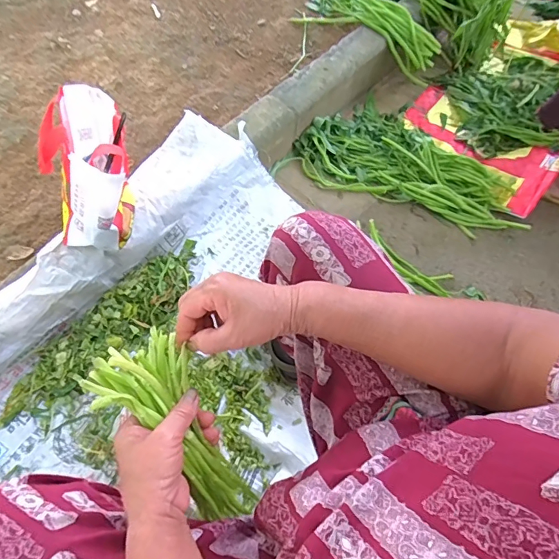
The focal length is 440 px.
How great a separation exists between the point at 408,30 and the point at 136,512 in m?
1.322

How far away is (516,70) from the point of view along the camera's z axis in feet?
4.462

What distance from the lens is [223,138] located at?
96.7 cm

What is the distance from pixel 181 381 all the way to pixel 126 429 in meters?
0.063

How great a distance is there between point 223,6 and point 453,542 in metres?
1.479

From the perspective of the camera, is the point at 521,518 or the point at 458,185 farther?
the point at 458,185

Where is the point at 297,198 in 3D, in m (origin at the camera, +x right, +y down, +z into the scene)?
(0.046, -0.203, 1.083)

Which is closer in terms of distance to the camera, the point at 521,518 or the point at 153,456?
the point at 521,518

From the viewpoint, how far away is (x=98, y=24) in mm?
1235

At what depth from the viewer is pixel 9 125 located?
1.035 m

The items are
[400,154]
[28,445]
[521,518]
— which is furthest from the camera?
[400,154]

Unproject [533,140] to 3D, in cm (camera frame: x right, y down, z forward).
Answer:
(69.1, -37.9, 118.4)

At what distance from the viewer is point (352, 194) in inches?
43.35

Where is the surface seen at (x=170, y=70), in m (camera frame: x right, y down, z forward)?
(-0.291, -0.558, 1.163)

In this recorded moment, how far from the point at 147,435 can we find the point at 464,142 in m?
1.168

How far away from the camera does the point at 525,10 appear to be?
5.387 feet

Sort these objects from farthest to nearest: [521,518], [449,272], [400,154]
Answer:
[400,154] → [449,272] → [521,518]

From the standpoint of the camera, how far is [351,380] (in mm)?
448

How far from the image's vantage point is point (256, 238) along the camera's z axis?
1.020m

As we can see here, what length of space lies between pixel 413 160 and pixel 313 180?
0.840 feet

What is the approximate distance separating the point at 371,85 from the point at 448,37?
325 mm

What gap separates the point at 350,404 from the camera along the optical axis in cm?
44.3

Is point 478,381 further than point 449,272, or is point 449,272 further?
point 449,272
